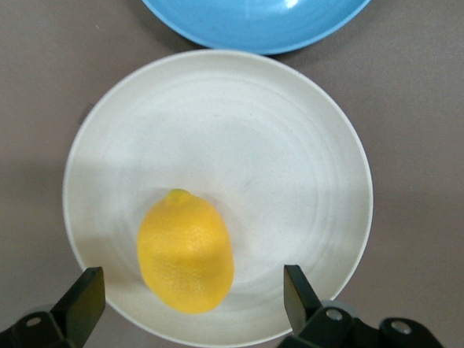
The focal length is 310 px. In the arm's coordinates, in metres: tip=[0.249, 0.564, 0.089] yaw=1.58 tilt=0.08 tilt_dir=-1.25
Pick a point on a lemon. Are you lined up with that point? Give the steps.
Lemon: at (186, 252)
Where the gripper would land: (198, 255)
Error right in the image ~ -0.007 m
Error up in the image ~ 0.001 m
Image right, in the arm's axes = (cos(yaw), sin(yaw)) = (cos(1.58), sin(1.58)) = (-0.009, 1.000)
Image up, in the arm's axes = (-sin(yaw), cos(yaw)) = (-1.000, -0.009)
Move = error right * image right + error up * image up = -0.007 * (-0.009, 1.000) + 0.001 * (-1.000, -0.009) = (-0.001, -0.007) m
New position = tip + move = (0.249, 0.564) + (-0.001, -0.007) = (0.248, 0.557) m
Length of the move = sqrt((-0.001)**2 + (-0.007)**2) = 0.007 m
Lined up (within 0.02 m)? 0.007 < 0.02, so yes
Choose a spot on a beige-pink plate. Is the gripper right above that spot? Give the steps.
Beige-pink plate: at (275, 159)
Where the gripper would land: (198, 255)
Error right in the image ~ 0.052 m
Error up in the image ~ 0.050 m
Image right, in the arm's axes = (cos(yaw), sin(yaw)) = (cos(1.58), sin(1.58)) = (-0.009, 1.000)
Image up, in the arm's axes = (-sin(yaw), cos(yaw)) = (-1.000, -0.009)
Move = error right * image right + error up * image up = 0.052 * (-0.009, 1.000) + 0.050 * (-1.000, -0.009) = (-0.050, 0.052) m
New position = tip + move = (0.249, 0.564) + (-0.050, 0.052) = (0.199, 0.616) m
Length of the move = sqrt((-0.050)**2 + 0.052**2) = 0.072 m
Lined up (within 0.02 m)? 0.072 >= 0.02, so no
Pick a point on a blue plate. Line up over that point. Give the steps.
Blue plate: at (260, 9)
Where the gripper would land: (198, 255)
Error right in the image ~ 0.041 m
Error up in the image ~ 0.157 m
Image right, in the arm's axes = (cos(yaw), sin(yaw)) = (cos(1.58), sin(1.58)) = (-0.009, 1.000)
Image up, in the arm's axes = (-sin(yaw), cos(yaw)) = (-1.000, -0.009)
Move = error right * image right + error up * image up = 0.041 * (-0.009, 1.000) + 0.157 * (-1.000, -0.009) = (-0.157, 0.040) m
New position = tip + move = (0.249, 0.564) + (-0.157, 0.040) = (0.092, 0.604) m
Length of the move = sqrt((-0.157)**2 + 0.040**2) = 0.162 m
Lined up to begin with (within 0.02 m)? 0.162 >= 0.02, so no
